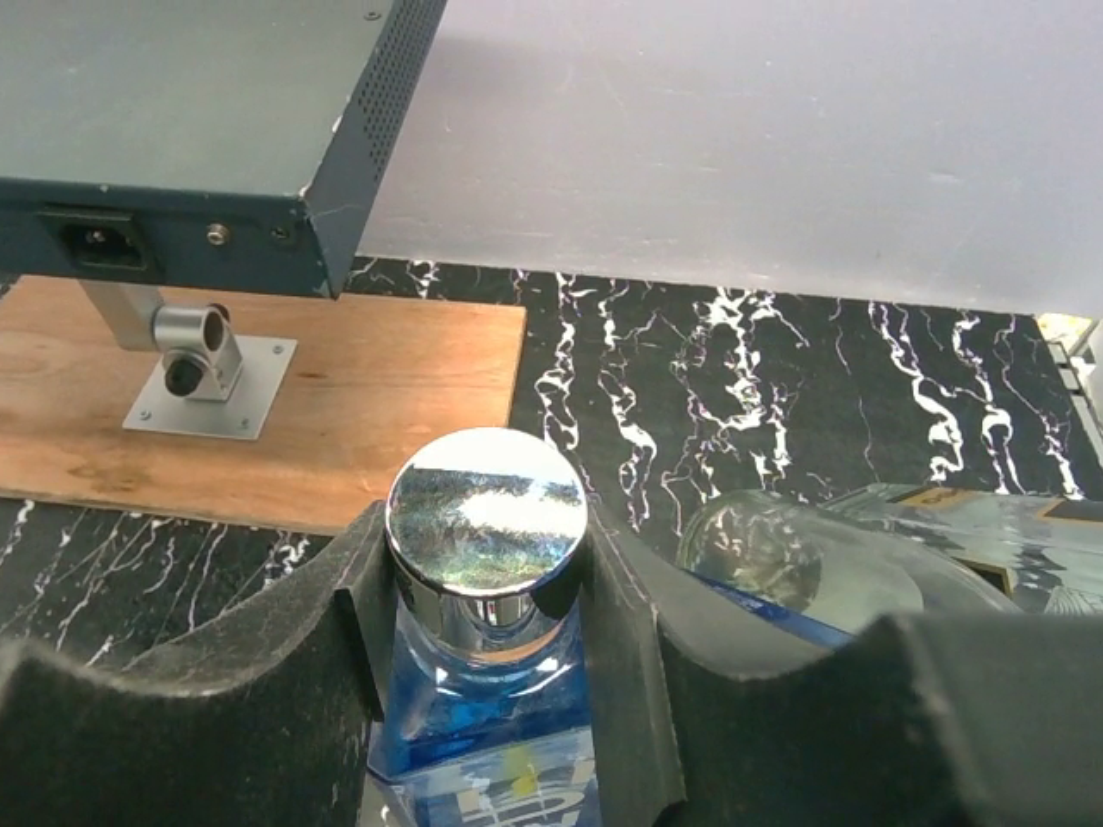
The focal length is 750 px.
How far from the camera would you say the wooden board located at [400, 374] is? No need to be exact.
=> approx. 56 cm
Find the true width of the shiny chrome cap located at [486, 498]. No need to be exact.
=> approx. 3 cm
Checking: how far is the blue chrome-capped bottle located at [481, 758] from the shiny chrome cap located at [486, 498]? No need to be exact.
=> approx. 6 cm
